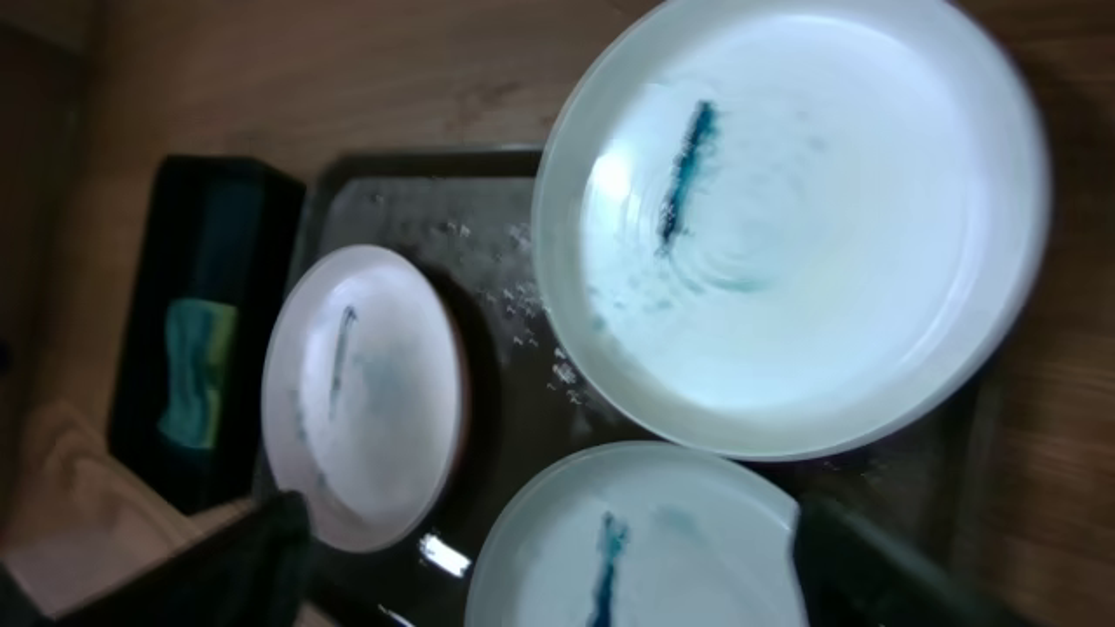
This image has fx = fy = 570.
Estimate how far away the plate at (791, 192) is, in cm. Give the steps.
True span: about 18.6 cm
Opposite edges: (533, 229), (1046, 229)
Span in pixels = 1046 - 533 = 513 px
Depth = focal length * true span / span in pixels = 570 * 18.6 / 513 = 20.7 cm
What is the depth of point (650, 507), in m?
0.245
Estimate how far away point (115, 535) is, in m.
0.549
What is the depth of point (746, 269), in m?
0.232
